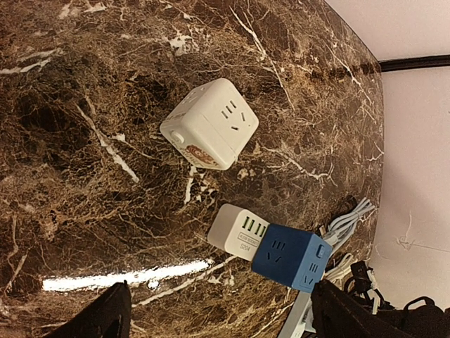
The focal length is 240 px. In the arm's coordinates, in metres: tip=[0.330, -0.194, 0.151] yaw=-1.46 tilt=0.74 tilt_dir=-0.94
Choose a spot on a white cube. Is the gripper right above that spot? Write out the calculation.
White cube: pixel (211, 122)
Where the gripper would land: (127, 223)
Gap right in the picture ≈ 0.051 m
Gap up in the picture ≈ 0.083 m
Picture right, in the arm's axes = (cos(yaw), sin(yaw)) = (cos(-1.46), sin(-1.46)) = (0.111, -0.994)
Picture up, in the arm's axes = (-sin(yaw), cos(yaw)) = (0.994, 0.111)
Move = gap right * picture right + gap up * picture up = 0.051 * (0.111, -0.994) + 0.083 * (0.994, 0.111) = (0.088, -0.041) m
New position = tip + move = (0.330, -0.194) + (0.088, -0.041) = (0.418, -0.235) m
Distance to move = sqrt(0.088^2 + (-0.041)^2) = 0.097 m
Lined up (within 0.02 m)? 0.097 >= 0.02, so no
